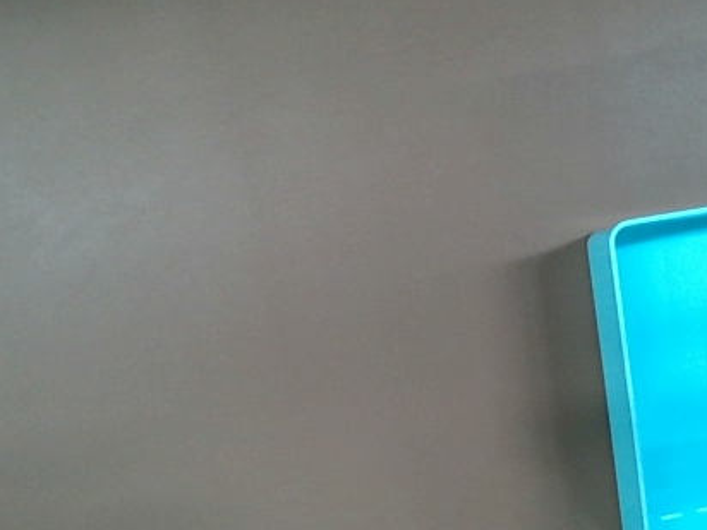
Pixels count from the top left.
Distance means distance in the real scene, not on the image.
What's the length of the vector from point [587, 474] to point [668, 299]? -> approx 17.1 cm
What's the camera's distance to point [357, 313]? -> Its depth is about 57.8 cm.
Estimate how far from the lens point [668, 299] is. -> Its depth is about 55.6 cm.
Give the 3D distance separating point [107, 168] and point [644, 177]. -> Looks like 45.7 cm.
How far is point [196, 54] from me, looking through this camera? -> Point [196, 54] sits about 57.7 cm away.
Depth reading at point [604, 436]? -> Somewhere near 56.7 cm.
